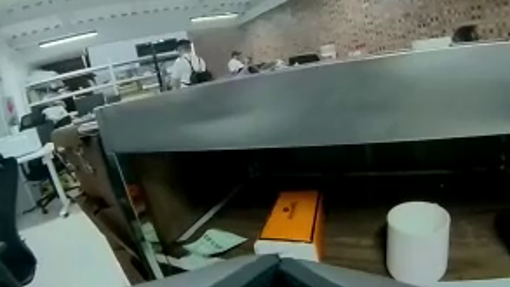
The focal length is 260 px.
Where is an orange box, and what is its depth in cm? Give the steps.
Position in the image: (293, 230)
Edges: (265, 223), (322, 227)
Apparent size = √((322 − 265)² + (227 − 223)²) = 57 px
Real size ≈ 8.9 cm
Depth = focal length × real size ÷ apparent size = 260 × 8.9 ÷ 57 = 40.6 cm
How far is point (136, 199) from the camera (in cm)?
42.4
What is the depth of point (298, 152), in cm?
75.8
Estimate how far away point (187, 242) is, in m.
0.50
